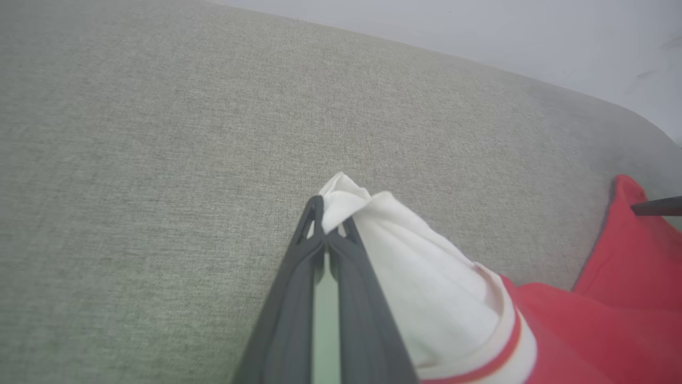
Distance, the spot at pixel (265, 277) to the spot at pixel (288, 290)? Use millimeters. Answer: The distance is about 77 millimeters.
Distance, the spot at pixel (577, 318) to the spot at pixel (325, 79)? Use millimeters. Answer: The distance is about 261 millimeters.
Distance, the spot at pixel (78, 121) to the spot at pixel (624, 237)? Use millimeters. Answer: The distance is about 427 millimeters.
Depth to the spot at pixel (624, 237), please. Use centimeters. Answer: I'd say 21.4 centimeters.
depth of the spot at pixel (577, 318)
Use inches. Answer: I'd say 6.3 inches.
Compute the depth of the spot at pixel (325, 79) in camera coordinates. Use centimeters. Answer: Depth: 23.9 centimeters.
